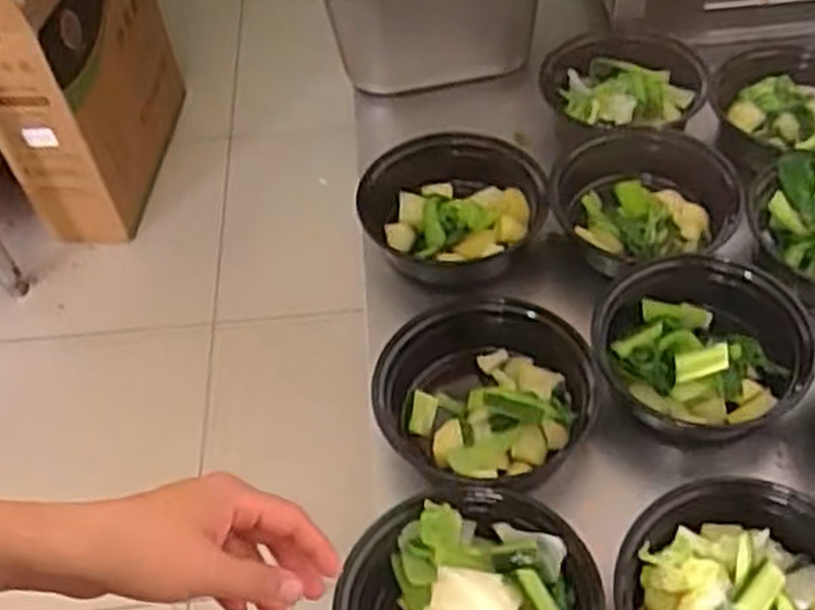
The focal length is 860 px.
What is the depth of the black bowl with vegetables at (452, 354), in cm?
65.1
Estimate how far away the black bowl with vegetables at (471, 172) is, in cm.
77.1
